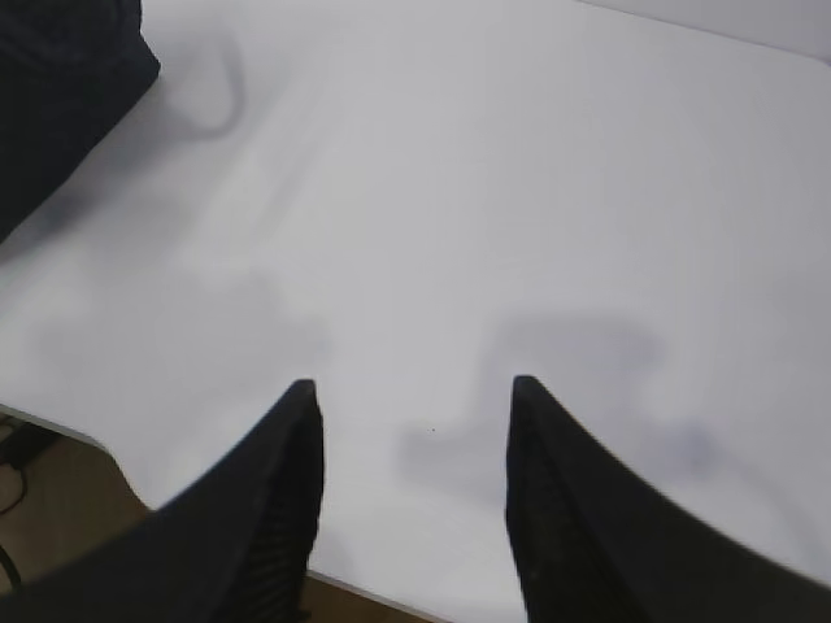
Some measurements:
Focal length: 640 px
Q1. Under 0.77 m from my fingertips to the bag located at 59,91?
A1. Yes.

